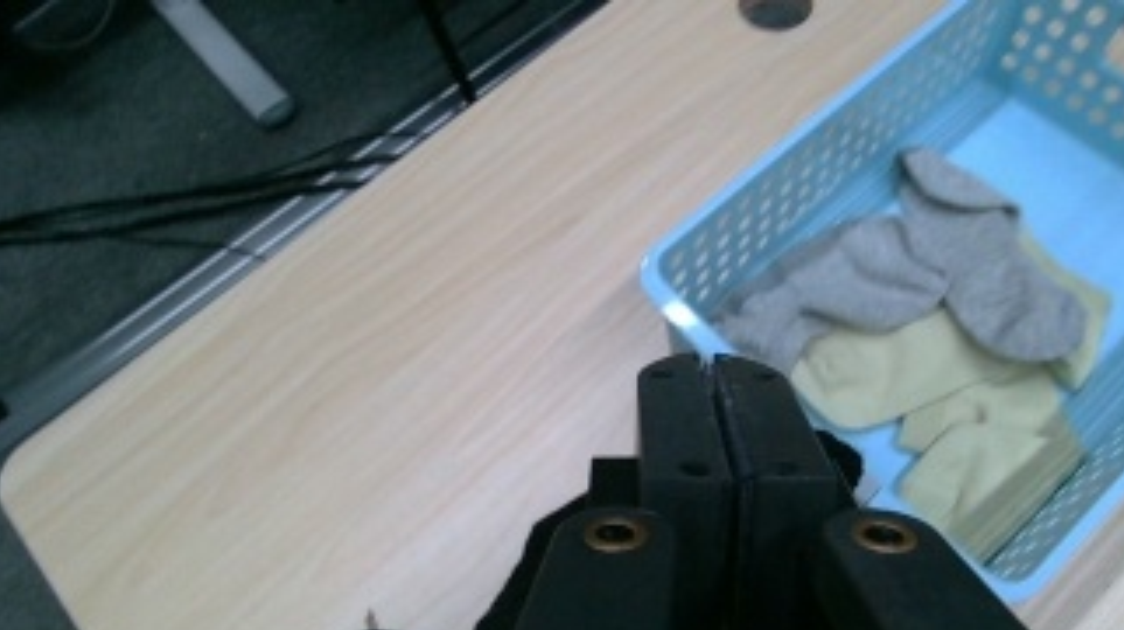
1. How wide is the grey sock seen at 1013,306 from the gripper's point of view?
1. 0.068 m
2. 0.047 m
2
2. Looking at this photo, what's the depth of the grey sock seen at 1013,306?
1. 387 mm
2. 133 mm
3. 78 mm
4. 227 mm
1
